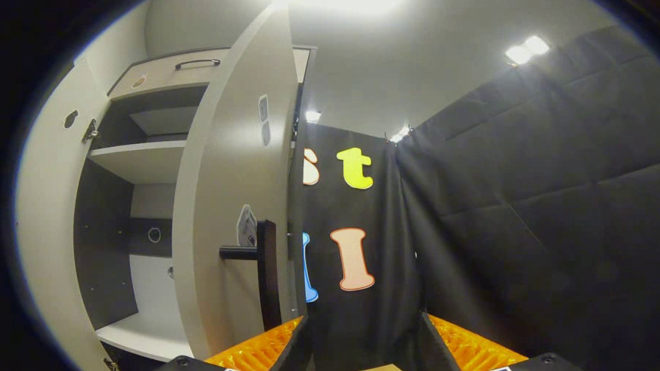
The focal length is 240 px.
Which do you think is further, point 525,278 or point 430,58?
point 430,58

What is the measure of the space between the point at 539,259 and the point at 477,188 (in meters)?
0.40

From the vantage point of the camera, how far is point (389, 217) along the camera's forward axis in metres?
1.11

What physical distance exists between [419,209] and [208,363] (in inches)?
44.48

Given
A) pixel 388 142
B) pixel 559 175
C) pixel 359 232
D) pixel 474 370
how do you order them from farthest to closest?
pixel 388 142
pixel 359 232
pixel 559 175
pixel 474 370

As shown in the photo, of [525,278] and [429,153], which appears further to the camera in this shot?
[429,153]

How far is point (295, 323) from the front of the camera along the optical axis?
0.13 m

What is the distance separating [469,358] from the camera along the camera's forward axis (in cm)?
6.4

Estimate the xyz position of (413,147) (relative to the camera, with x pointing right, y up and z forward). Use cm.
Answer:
(44.5, 24.7, 120.9)

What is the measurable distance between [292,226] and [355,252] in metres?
0.70

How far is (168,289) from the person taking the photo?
19.61 inches

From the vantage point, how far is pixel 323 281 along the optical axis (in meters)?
0.87

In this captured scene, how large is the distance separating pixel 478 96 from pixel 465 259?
2.602ft

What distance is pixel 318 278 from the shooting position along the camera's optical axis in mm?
872

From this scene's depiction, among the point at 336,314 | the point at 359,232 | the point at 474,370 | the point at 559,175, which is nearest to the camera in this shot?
the point at 474,370

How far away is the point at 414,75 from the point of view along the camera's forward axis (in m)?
1.74

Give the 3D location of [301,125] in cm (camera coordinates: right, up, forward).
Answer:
(-5.1, 11.9, 40.0)

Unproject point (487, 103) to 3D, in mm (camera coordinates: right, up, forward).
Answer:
(621, 419, 759)

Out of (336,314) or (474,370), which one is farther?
(336,314)

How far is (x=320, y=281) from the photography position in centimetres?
86.8

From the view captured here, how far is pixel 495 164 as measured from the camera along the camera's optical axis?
708 millimetres

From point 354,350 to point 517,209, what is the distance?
93.2 centimetres

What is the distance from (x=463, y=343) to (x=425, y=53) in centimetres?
208.0
